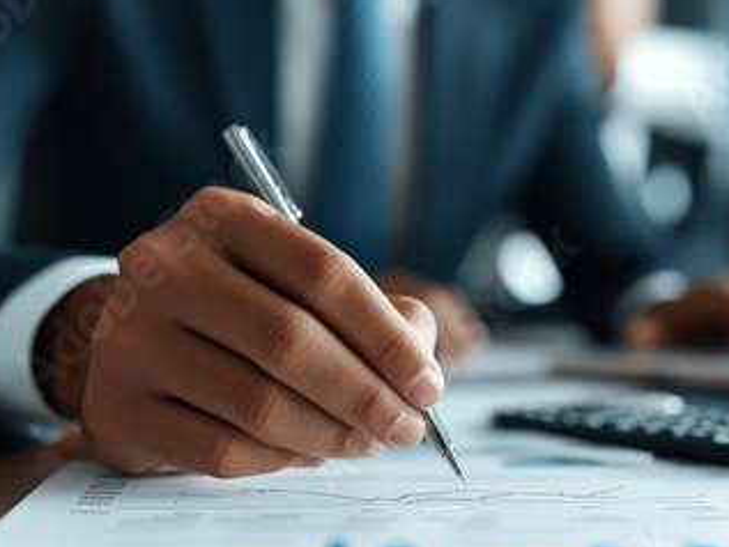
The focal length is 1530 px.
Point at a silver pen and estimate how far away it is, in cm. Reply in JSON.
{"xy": [288, 205], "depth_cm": 51.1}
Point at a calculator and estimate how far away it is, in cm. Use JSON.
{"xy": [716, 433], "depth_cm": 55.0}
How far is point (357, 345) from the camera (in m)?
0.474
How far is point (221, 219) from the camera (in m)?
0.486
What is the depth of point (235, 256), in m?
0.489
